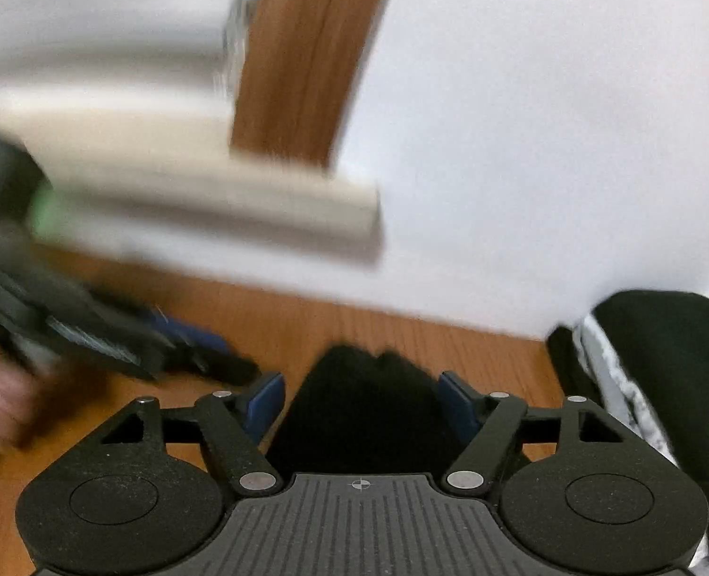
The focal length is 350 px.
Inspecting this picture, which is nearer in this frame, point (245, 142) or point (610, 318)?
point (245, 142)

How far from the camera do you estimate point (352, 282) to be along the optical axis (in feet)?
1.069

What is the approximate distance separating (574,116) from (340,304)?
0.267 metres

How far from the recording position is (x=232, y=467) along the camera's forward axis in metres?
0.060

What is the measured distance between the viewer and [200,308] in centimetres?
26.3

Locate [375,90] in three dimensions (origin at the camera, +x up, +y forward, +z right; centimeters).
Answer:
(13.8, 22.1, 1.4)

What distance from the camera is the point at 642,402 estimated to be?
0.241 m

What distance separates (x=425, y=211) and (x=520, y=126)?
0.108 meters

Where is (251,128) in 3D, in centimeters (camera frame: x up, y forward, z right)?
(11.3, 22.6, -7.3)

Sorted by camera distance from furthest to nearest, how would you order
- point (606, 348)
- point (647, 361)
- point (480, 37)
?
1. point (606, 348)
2. point (647, 361)
3. point (480, 37)

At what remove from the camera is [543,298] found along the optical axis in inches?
13.72

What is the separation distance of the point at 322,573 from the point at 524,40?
0.989ft

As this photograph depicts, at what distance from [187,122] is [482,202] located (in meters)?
0.270

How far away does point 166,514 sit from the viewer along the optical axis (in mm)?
42

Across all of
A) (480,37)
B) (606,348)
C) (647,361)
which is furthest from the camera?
(606,348)

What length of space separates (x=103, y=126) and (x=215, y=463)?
11.97 inches

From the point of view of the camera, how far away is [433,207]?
0.927 feet

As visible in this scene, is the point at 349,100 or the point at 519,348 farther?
the point at 519,348

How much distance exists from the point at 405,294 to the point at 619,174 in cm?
25.1

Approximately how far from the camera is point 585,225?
295 millimetres

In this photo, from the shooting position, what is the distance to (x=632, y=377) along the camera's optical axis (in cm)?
26.4

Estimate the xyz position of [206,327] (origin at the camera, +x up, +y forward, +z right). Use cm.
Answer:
(-2.9, 25.0, -11.1)
